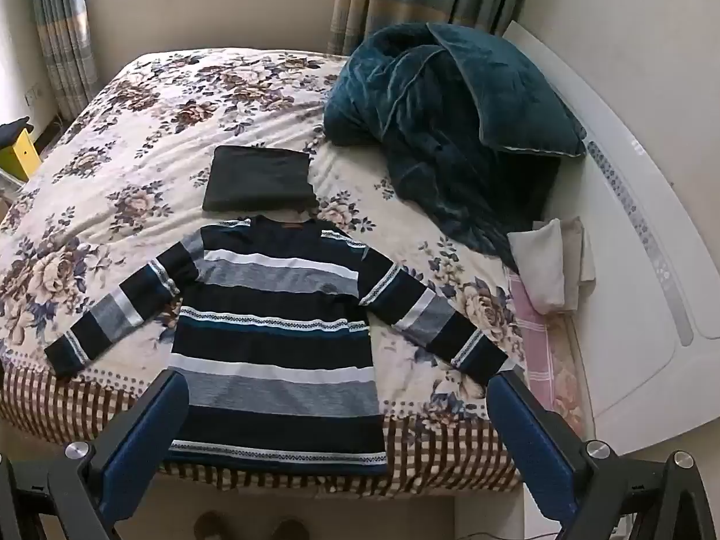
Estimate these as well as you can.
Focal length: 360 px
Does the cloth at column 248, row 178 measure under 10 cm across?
Nope
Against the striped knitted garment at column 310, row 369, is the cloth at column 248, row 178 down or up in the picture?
Up
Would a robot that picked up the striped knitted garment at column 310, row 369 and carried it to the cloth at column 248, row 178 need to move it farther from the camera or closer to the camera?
Farther
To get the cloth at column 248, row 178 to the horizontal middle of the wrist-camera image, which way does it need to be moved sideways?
Right
